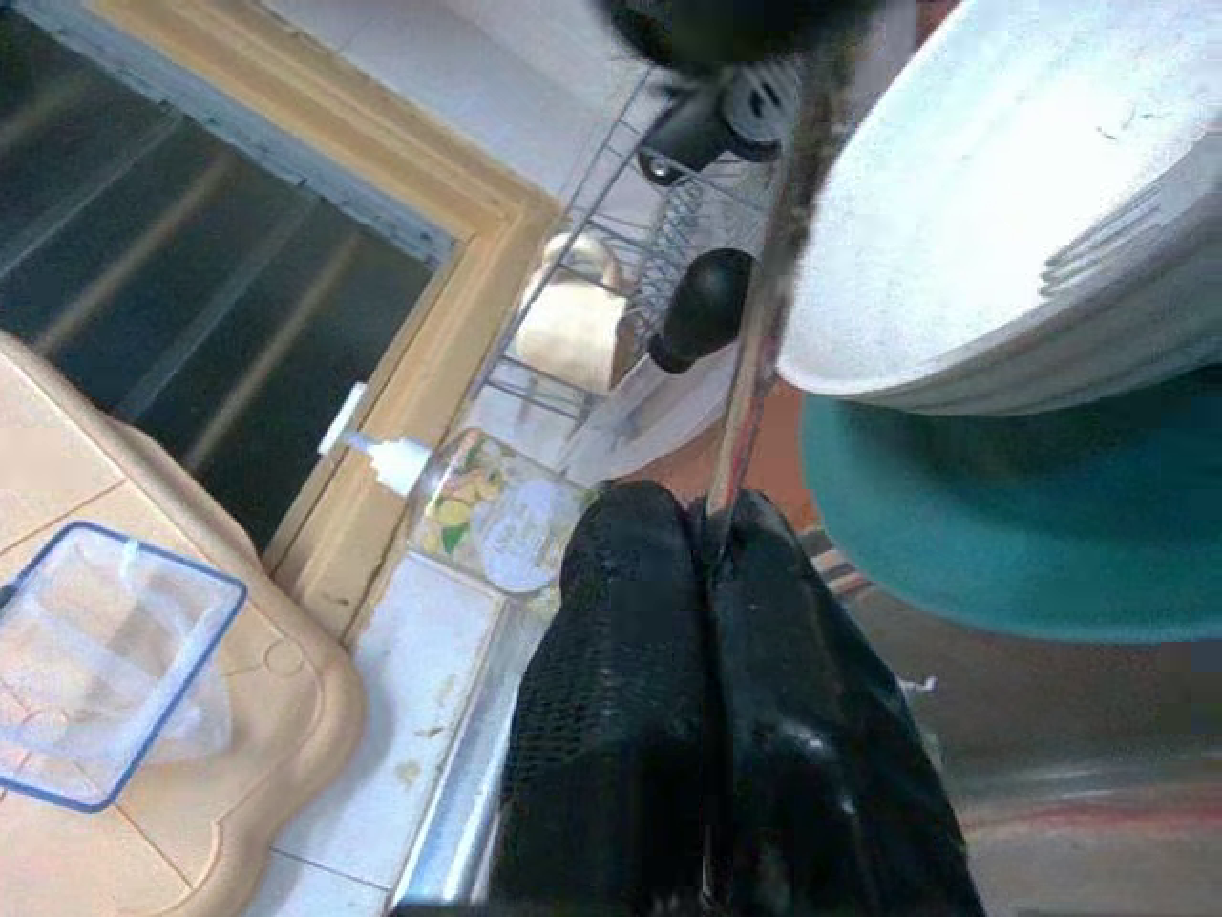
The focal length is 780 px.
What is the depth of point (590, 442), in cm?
54.9
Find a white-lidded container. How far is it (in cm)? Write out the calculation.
Location: (111, 621)
Edges: (97, 809), (129, 538)
Apparent size = √((129 - 97)² + (809 - 538)²) = 273 px
Physical size ≈ 13.3 cm
Depth = focal length · physical size / apparent size = 780 · 13.3 / 273 = 38.0 cm
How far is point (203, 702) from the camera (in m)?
0.392
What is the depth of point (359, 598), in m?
0.485
